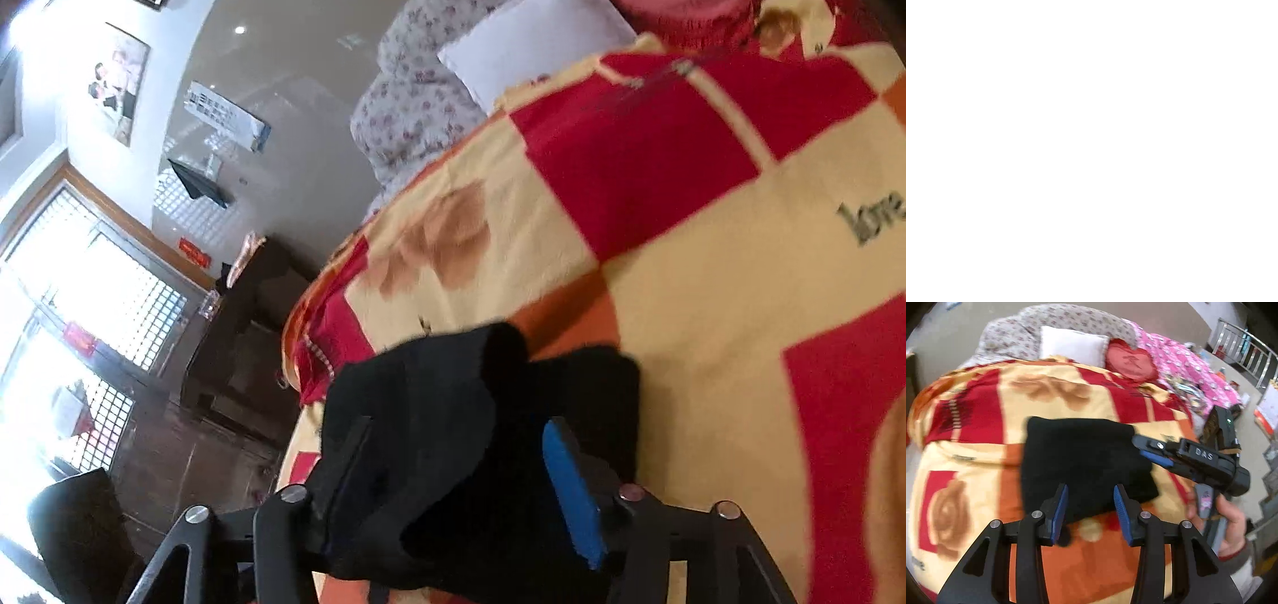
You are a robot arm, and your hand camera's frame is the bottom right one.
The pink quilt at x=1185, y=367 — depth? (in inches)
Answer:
32.2 in or so.
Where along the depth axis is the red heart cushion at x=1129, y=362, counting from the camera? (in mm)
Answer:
Somewhere near 758 mm.
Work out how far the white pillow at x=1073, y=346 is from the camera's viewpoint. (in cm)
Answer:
Close to 61.0 cm.
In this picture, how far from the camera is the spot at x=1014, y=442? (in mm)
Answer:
Roughly 240 mm from the viewpoint.
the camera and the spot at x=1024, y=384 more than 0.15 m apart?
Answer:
Yes
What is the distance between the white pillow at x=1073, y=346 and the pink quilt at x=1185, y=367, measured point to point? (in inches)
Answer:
I get 35.4 in.
